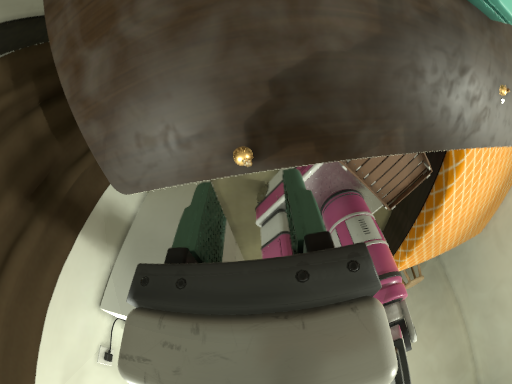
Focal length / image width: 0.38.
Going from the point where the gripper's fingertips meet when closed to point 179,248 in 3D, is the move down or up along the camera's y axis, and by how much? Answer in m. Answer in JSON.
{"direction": "down", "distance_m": 0.022}

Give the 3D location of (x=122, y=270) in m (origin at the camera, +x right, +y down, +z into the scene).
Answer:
(-0.570, 0.335, 0.646)

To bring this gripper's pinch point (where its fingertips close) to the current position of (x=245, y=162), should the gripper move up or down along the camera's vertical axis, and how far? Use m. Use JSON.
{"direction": "up", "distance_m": 0.028}

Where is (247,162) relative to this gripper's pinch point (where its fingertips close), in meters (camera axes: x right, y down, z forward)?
(-0.004, -0.028, 0.025)

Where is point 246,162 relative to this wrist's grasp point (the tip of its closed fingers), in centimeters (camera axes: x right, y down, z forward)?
(-0.5, -2.8, 2.5)

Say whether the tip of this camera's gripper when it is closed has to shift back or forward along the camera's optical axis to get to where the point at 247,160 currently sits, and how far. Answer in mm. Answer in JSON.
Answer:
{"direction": "forward", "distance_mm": 24}

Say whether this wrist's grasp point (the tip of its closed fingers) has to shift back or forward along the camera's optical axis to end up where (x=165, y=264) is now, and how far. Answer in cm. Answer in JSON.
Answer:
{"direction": "back", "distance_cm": 6.2}

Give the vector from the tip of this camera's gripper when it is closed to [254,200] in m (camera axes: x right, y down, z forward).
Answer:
(-0.006, 0.050, 1.086)

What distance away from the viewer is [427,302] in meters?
1.54

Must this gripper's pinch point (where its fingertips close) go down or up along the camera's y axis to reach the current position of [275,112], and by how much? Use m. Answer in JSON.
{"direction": "up", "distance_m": 0.066}

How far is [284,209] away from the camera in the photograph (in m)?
0.91

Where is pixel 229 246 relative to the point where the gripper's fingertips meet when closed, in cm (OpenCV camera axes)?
(-16.1, 33.4, 103.4)

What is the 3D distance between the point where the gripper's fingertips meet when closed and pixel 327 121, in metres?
0.09

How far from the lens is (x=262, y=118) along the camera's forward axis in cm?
14.7

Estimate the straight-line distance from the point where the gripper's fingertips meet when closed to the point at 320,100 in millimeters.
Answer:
94

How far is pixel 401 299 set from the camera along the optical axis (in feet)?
1.50

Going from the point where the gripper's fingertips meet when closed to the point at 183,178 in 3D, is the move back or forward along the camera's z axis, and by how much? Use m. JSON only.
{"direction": "forward", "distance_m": 0.052}
